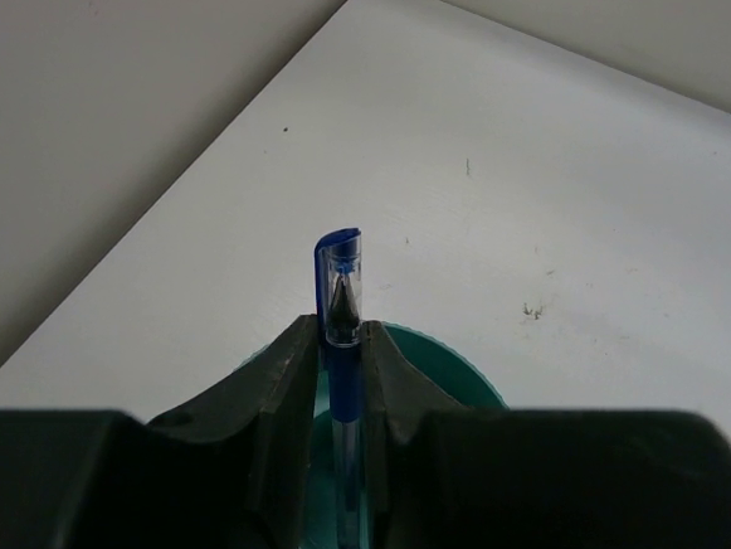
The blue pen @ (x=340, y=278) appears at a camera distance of 5 in.
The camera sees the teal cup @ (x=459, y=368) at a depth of 9 in.
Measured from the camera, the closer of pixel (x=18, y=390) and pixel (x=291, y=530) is pixel (x=291, y=530).
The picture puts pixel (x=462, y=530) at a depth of 1 in.
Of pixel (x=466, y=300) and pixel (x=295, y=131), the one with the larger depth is pixel (x=295, y=131).
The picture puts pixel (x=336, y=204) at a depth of 15 in.
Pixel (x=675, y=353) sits 13 in from the camera.
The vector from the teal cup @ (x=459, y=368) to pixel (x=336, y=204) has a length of 7 in.
